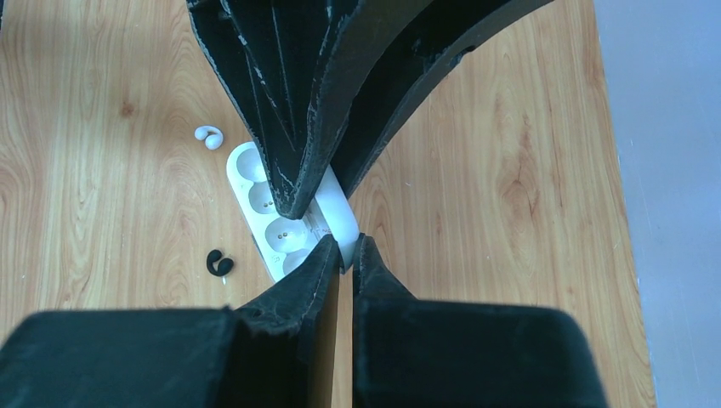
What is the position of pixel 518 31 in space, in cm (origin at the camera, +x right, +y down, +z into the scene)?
(21.4, -22.5, 48.0)

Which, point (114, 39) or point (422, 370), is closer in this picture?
point (422, 370)

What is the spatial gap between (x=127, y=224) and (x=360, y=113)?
322mm

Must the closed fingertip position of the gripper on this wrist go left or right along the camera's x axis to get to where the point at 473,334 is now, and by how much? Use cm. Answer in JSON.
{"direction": "right", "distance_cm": 1.6}

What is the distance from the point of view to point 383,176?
0.410 metres

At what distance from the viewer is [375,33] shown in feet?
0.254

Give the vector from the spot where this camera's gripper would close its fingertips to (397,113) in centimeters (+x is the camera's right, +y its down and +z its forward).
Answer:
(1.9, -4.7, -3.0)

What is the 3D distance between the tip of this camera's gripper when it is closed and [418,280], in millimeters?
270

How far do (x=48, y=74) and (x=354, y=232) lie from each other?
0.402m

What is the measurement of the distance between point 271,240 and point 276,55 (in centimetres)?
7.0

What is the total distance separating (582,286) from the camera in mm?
437

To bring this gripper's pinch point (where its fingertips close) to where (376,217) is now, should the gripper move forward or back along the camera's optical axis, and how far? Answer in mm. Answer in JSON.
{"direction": "forward", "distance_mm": 252}

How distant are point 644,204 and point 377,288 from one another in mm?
501

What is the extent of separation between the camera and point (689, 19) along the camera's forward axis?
0.399 metres

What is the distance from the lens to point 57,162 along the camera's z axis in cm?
34.8

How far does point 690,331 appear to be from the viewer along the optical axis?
1.302 ft

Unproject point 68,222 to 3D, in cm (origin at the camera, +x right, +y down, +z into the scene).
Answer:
(-27.3, 1.9, 34.2)

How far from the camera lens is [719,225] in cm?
37.1

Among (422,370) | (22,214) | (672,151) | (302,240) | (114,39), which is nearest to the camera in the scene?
(422,370)

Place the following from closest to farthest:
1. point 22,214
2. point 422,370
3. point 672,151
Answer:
point 422,370, point 22,214, point 672,151

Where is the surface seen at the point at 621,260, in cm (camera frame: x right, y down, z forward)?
(33.2, 7.4, 45.4)

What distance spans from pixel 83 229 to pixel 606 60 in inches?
25.93

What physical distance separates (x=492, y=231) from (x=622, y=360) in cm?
22.3

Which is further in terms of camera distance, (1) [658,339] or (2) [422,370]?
(1) [658,339]

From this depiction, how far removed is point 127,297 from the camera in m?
0.341

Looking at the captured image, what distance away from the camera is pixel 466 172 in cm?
43.2
